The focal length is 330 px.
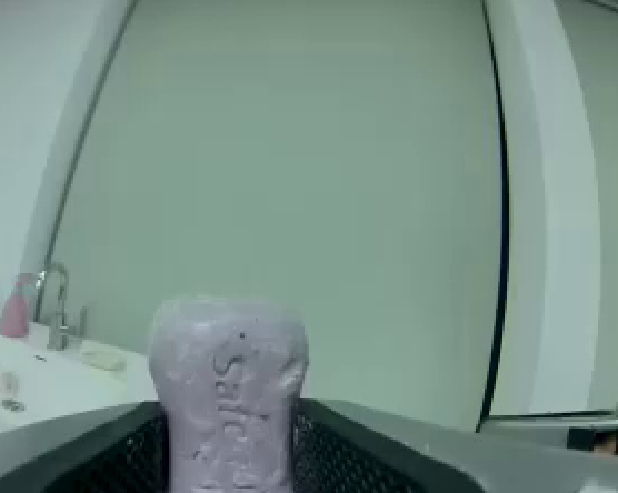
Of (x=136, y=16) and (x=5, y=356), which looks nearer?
(x=5, y=356)

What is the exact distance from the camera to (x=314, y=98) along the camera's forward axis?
1.130 meters

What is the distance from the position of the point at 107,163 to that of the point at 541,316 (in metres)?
1.491

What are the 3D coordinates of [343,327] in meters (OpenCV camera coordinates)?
(0.107, 0.244, 1.015)

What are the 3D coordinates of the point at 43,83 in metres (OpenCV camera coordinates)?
(-1.046, -0.670, 0.991)

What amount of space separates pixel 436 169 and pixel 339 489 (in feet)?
3.717

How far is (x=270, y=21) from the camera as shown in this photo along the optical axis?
1.190m

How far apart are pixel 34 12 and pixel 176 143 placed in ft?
3.786

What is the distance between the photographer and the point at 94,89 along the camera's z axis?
1.117 meters

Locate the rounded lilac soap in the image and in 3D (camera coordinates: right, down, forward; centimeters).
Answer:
(227, 438), at (-2.3, 6.0, 9.5)

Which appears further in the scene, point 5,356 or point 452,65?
point 452,65

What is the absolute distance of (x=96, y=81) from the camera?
1.117 meters

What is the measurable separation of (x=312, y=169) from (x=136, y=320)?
774mm

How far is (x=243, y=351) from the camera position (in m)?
0.095

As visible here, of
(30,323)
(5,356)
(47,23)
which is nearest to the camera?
(5,356)

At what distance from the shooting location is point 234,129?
1113mm

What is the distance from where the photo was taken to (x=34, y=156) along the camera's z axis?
937 millimetres

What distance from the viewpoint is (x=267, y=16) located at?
119.5 centimetres
